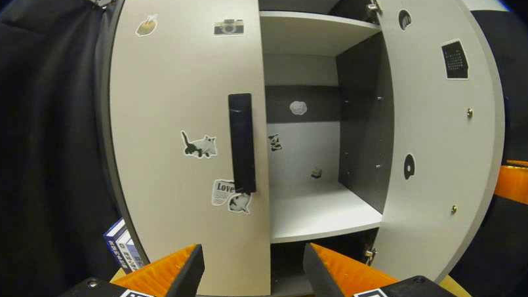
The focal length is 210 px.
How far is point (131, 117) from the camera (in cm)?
28.6
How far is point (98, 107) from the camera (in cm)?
66.9
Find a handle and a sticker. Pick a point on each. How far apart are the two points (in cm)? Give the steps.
Handle: at (237, 99), depth: about 25.2 cm
Sticker: at (199, 149), depth: about 30.4 cm
Offset across the image: about 9.1 cm
Depth offset = 30.4 - 25.2 = 5.2 cm
Distance = sqrt(offset across the image^2 + depth offset^2) = sqrt(9.1^2 + 5.2^2) = 10.5 cm
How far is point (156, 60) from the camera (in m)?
0.27
